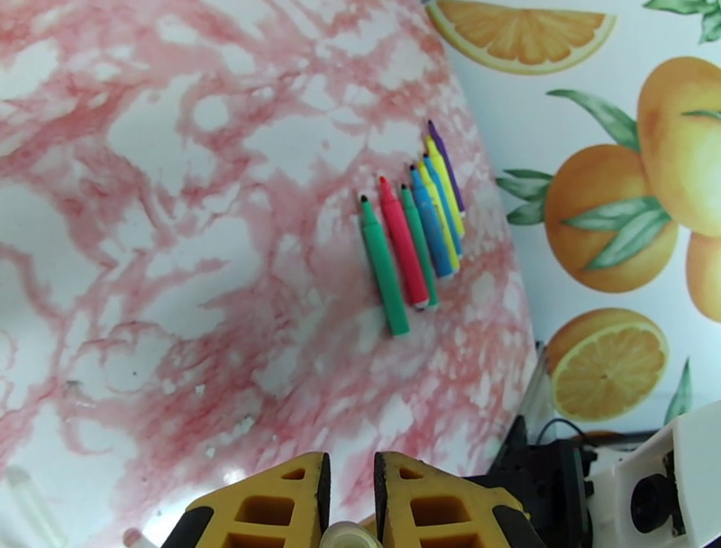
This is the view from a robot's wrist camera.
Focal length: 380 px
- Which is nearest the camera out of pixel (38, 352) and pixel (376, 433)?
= pixel (38, 352)
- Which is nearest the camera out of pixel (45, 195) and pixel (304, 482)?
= pixel (304, 482)
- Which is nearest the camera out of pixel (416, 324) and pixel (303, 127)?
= pixel (303, 127)
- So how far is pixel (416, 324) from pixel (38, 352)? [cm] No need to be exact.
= 31
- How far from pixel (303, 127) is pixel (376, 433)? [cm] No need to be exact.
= 25
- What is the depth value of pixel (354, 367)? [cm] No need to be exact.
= 29
